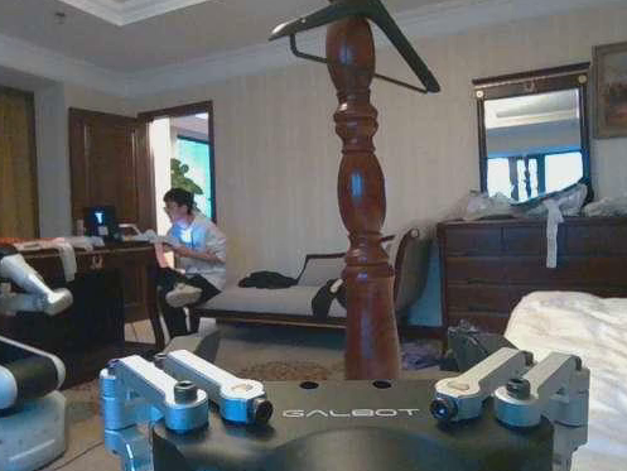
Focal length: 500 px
- camera depth of the sofa at pixel (307,294) (m): 3.5
